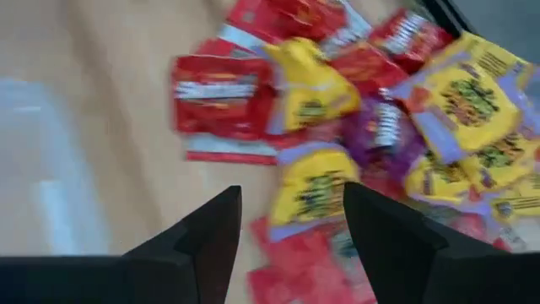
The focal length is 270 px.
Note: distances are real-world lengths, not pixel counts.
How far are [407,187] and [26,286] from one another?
203 millimetres

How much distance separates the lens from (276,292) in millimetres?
185

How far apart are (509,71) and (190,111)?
0.253m

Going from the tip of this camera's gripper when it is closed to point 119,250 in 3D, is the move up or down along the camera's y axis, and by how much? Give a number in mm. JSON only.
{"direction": "down", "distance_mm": 47}

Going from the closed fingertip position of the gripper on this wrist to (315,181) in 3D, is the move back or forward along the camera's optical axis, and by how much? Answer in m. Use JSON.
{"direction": "forward", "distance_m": 0.066}

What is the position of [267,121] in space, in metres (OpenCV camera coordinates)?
(-0.001, -0.023, 0.203)

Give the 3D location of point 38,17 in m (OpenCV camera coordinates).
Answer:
(-0.185, -0.108, 0.217)

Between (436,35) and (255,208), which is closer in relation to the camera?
(255,208)

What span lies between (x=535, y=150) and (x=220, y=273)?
0.252m

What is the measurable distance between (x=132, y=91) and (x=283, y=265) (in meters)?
0.173

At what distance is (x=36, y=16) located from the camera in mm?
217

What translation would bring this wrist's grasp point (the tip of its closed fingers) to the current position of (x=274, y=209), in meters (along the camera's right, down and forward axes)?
(-0.007, 0.019, 0.074)

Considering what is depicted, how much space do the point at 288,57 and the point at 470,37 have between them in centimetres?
17.1

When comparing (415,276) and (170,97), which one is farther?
(170,97)

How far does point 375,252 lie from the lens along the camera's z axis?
81 millimetres

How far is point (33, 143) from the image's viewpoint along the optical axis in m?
0.191

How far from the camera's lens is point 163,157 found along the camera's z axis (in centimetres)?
20.2

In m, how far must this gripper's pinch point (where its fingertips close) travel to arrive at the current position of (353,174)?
0.090

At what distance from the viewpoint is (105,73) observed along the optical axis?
0.698 ft

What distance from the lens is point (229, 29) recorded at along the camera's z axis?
233mm

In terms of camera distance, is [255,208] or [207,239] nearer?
[207,239]

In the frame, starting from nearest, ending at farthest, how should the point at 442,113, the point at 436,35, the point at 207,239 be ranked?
the point at 207,239
the point at 442,113
the point at 436,35

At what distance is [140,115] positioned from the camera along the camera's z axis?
20.8cm

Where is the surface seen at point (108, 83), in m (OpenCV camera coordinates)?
(-0.125, -0.053, 0.211)

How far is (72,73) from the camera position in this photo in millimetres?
209

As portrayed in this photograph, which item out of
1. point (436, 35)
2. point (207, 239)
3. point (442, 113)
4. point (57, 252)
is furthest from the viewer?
point (436, 35)

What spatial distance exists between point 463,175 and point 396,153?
64 millimetres
